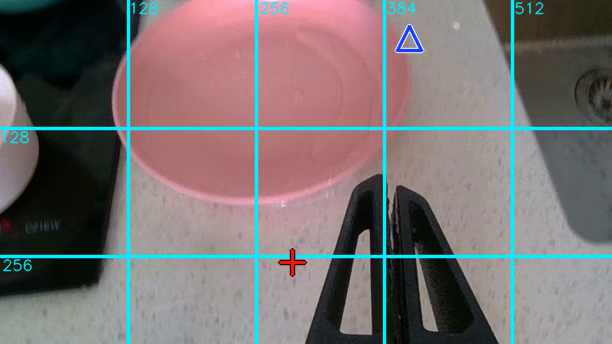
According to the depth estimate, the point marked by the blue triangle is 0.385 metres from the camera.
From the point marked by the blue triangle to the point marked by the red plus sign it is 0.211 metres.
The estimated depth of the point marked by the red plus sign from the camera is 0.288 metres.
